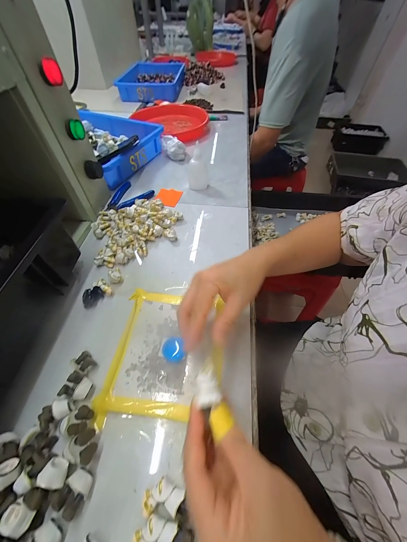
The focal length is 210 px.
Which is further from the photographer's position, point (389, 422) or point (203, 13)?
point (203, 13)

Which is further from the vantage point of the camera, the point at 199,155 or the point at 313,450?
the point at 199,155

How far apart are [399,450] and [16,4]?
0.566m

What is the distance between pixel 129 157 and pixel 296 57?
576 millimetres

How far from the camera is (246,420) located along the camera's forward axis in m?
0.217

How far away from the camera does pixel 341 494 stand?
0.211m

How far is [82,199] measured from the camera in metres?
0.372

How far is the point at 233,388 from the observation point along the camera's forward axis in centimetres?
23.6

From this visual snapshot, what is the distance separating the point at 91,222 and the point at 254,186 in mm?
957

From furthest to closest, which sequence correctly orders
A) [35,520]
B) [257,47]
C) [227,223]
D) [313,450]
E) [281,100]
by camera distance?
[257,47] > [281,100] > [227,223] > [313,450] > [35,520]

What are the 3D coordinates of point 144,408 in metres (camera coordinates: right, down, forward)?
(-0.065, 0.150, 0.225)

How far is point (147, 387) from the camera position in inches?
9.30

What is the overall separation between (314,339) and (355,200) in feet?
2.105

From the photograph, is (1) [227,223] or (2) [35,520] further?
(1) [227,223]

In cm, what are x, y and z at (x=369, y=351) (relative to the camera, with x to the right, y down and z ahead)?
(15.2, 7.4, 18.7)

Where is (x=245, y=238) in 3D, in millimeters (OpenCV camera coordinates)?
(79, -60, 383)

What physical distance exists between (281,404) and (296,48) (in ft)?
2.884

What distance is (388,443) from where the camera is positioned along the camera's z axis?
154mm

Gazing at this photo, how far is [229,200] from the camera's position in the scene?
458 mm

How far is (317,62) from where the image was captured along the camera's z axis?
645 millimetres

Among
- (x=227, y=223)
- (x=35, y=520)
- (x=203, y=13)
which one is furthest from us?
(x=203, y=13)

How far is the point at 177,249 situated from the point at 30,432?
0.285 m

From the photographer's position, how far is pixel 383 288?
0.209m
